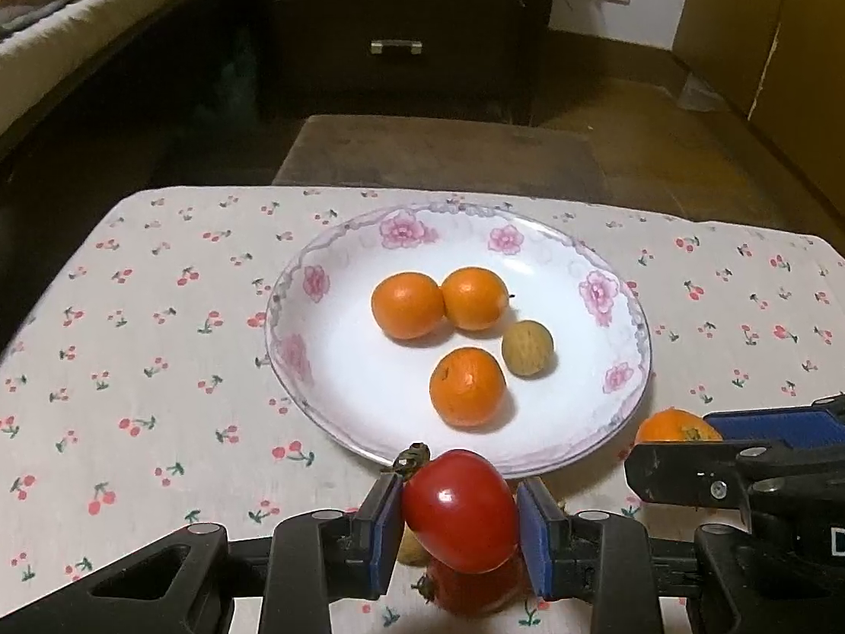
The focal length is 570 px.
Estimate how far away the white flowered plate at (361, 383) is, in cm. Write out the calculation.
True span ≈ 18.1 cm
Edge pixels: (268, 314), (650, 359)
Apparent span = √((650 − 268)² + (359 − 314)²) = 385 px
Depth = focal length × true span ÷ apparent span = 570 × 18.1 ÷ 385 = 26.8 cm
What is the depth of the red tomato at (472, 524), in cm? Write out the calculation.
True span ≈ 3.4 cm
Edge pixels: (426, 464), (502, 563)
Apparent span = √((502 − 426)² + (563 − 464)²) = 125 px
Depth = focal length × true span ÷ apparent span = 570 × 3.4 ÷ 125 = 15.5 cm
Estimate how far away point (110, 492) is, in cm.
21.4
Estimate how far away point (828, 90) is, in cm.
76.7
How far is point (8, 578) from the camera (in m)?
0.17
